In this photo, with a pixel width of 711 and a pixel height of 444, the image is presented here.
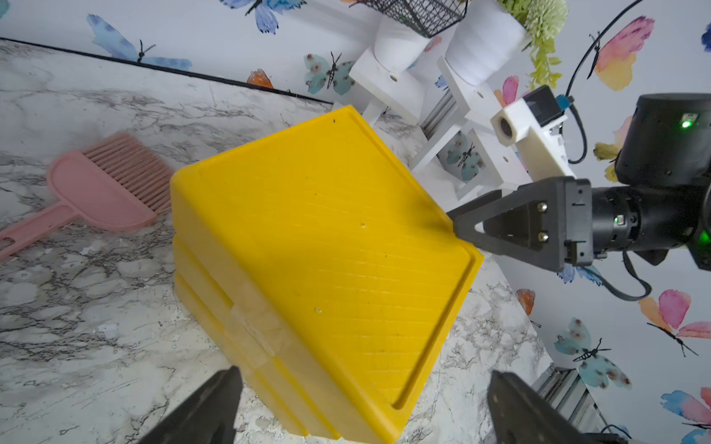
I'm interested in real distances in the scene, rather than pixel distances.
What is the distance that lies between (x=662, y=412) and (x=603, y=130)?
556 mm

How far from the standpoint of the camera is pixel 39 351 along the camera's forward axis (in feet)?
0.873

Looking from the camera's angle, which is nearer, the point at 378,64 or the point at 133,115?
the point at 133,115

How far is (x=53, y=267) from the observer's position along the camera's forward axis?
0.981ft

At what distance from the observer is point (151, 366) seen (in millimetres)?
298

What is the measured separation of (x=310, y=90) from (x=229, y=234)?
58.2 centimetres

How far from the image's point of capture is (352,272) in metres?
0.205

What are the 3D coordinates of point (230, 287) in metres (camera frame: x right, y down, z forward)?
(-0.085, 0.042, 0.198)

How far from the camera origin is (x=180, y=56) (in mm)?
505

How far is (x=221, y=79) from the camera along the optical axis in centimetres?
56.3

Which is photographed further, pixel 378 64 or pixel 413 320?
pixel 378 64

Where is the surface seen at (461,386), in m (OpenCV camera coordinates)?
(0.179, 0.260, 0.479)

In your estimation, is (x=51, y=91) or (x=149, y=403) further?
(x=51, y=91)

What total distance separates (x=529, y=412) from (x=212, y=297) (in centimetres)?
23.4

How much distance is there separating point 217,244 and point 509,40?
546 millimetres

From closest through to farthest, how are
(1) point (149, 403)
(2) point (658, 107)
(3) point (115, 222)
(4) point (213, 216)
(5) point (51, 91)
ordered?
(4) point (213, 216) → (2) point (658, 107) → (1) point (149, 403) → (3) point (115, 222) → (5) point (51, 91)

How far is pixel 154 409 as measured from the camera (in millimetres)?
284

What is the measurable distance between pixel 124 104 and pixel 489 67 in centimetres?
60.3

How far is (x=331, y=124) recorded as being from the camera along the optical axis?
271 mm

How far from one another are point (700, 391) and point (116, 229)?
0.991 meters

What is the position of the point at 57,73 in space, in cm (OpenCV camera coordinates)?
(-40.3, -18.9, 39.8)

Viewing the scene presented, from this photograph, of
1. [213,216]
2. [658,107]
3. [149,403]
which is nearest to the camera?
[213,216]

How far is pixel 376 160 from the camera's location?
0.920 ft
